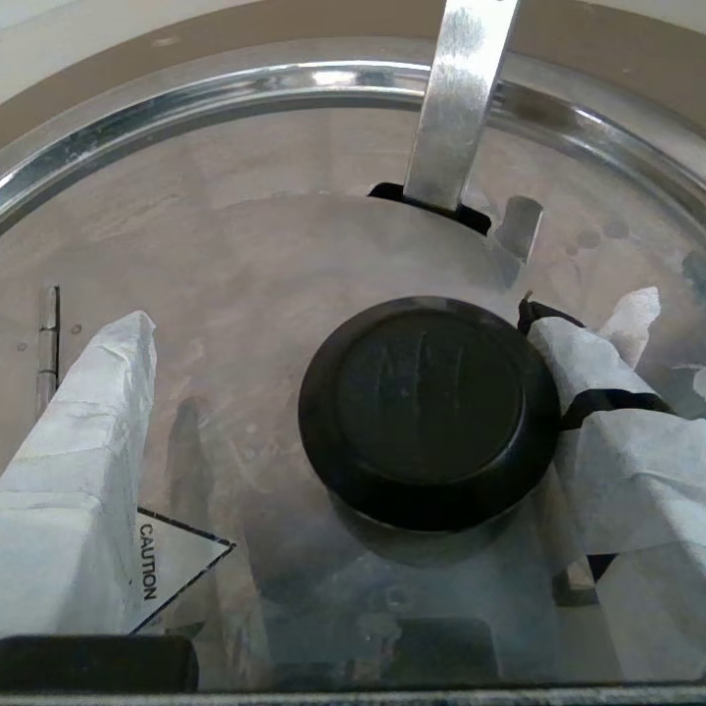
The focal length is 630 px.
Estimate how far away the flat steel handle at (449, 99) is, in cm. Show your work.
Real size ≈ 1.4 cm
Endpoints: (424, 94), (487, 109)
Apparent size = √((487 - 424)² + (109 - 94)²) = 65 px
Depth = focal length · real size / apparent size = 630 · 1.4 / 65 = 13.6 cm
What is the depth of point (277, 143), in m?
0.17
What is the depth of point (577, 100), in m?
0.16
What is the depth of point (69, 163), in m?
0.18
